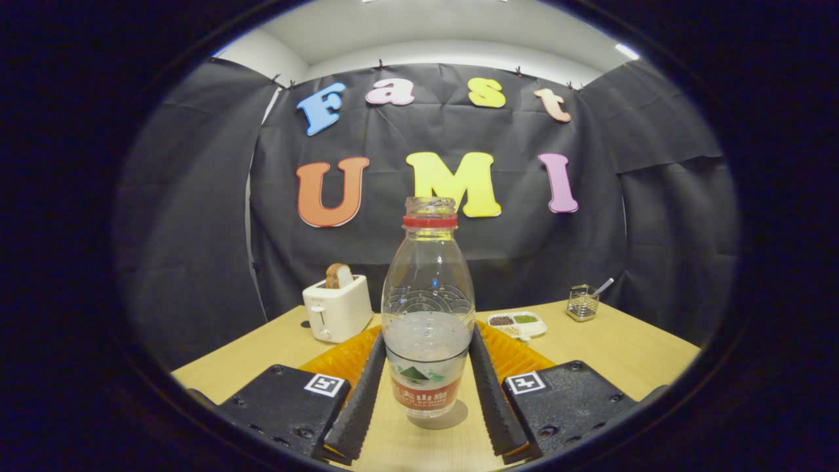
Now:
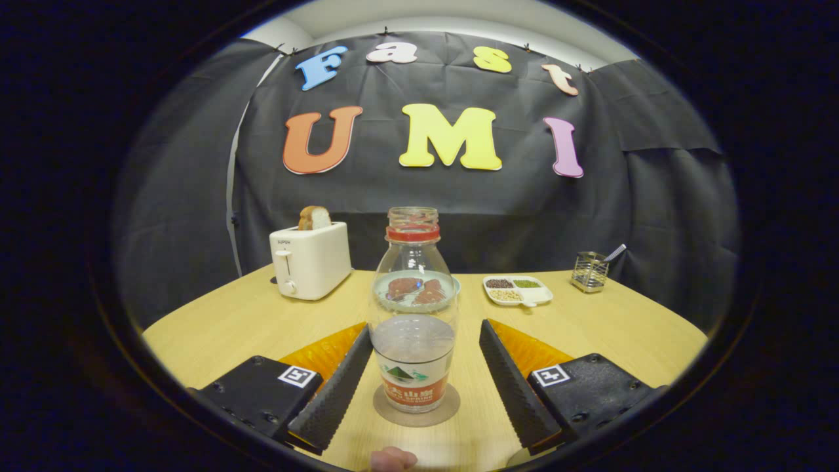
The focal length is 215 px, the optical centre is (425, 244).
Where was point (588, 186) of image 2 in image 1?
[584, 216]
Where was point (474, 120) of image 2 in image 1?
[473, 166]
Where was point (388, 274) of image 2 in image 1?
moved
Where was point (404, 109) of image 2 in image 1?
[407, 159]
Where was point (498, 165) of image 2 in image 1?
[498, 211]
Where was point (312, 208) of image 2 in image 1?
[336, 267]
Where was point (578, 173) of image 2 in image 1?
[573, 207]
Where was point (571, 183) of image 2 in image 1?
[567, 216]
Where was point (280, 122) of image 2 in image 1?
[291, 170]
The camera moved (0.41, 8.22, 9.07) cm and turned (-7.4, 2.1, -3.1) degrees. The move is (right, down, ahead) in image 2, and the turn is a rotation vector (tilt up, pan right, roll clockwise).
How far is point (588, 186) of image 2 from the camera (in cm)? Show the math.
In image 1: (584, 216)
Lens distortion: too large to triangulate
Depth by eye ≈ 69.3 cm
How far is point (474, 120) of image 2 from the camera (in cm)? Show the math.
In image 1: (473, 166)
Lens distortion: too large to triangulate
Depth by eye ≈ 64.3 cm
